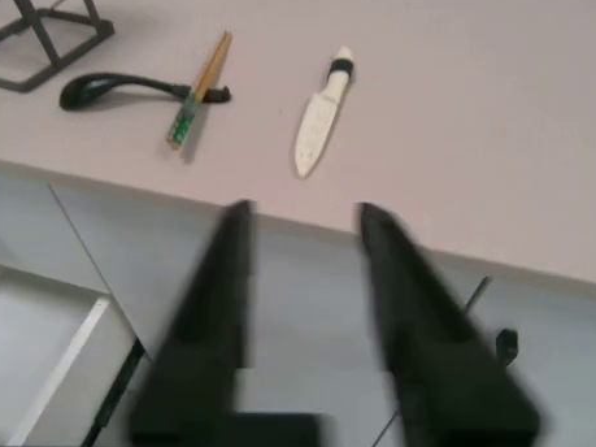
[request] The point at (344, 127) — depth?
[reply] Roughly 41.4 cm.
[request] Depth reading at the point at (239, 142)?
[reply] Roughly 38.8 cm.
[request] Straight-line distance, the point at (401, 181) to the point at (291, 361)?
[reply] Roughly 32.8 cm.
[request] From the camera's point of view, which is nearer: the point at (291, 361) or the point at (336, 222)?
[reply] The point at (336, 222).
[request] What distance separates the point at (111, 178) from the camera?
[reply] Roughly 34.2 cm.
[request] am i right that the point at (260, 24) is further from camera than the point at (401, 181)
Answer yes or no.
[reply] Yes.
